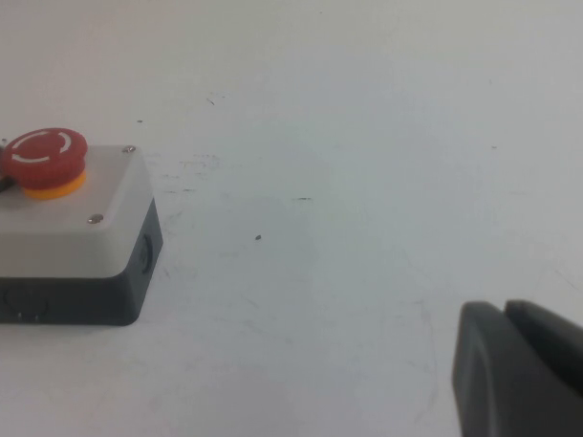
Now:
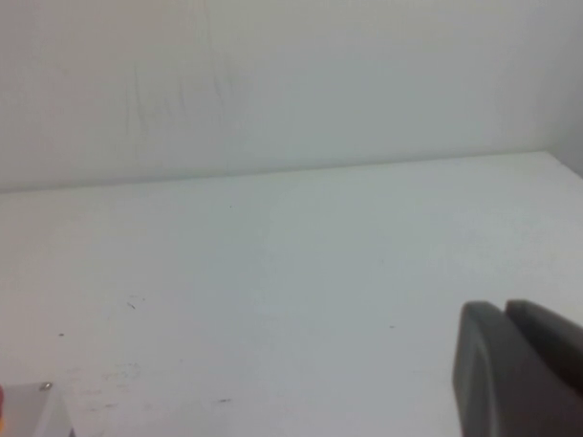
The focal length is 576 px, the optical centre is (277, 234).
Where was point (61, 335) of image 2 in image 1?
[140, 121]
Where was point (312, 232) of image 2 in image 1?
[410, 46]
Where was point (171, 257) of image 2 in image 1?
[254, 59]
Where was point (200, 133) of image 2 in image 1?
out of view
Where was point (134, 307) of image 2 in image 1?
[213, 103]
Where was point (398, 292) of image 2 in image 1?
[503, 114]
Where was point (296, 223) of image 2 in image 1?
[394, 35]
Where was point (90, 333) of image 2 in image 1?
[169, 123]
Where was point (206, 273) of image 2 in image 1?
[291, 77]
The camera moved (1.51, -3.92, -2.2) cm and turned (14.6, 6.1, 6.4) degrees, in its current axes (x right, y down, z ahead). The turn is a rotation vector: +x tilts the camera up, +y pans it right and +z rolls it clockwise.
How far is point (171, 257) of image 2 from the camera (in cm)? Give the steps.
In image 1: (254, 59)
Lens distortion: small
With the camera's turn undone = (254, 59) rotated by (-14.6, -6.1, -6.4) degrees = (183, 217)
Parallax in y = 217 − 257 = -40 px
Pixels from centre = 217 − 234 = -17 px
Depth = (focal length × move down − pixels from centre × move ahead) ÷ parallax = (576 × (-3.92) − (-17) × (-2.2)) ÷ (-40) = (-2257.92 − 37.4) ÷ (-40) = -2295.32 ÷ (-40) = 57.4 cm
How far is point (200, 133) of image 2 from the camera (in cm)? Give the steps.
In image 1: out of view, so can't triangulate
Depth ≈ 71.5 cm
